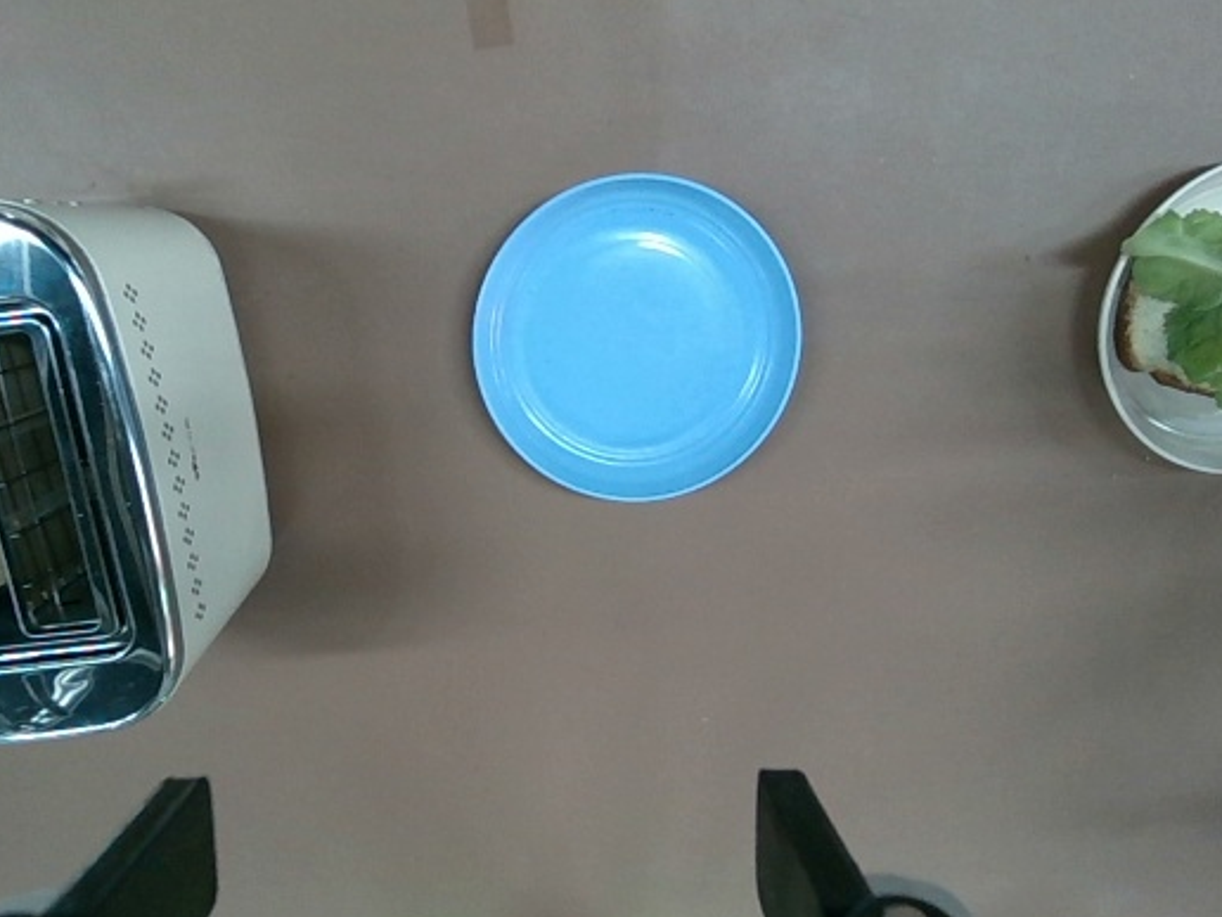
Starting from the centre of the picture, which direction leads away from the toaster, right or left?
Answer: right
Would turning the camera left reduce the error in centring the toaster?
Answer: yes
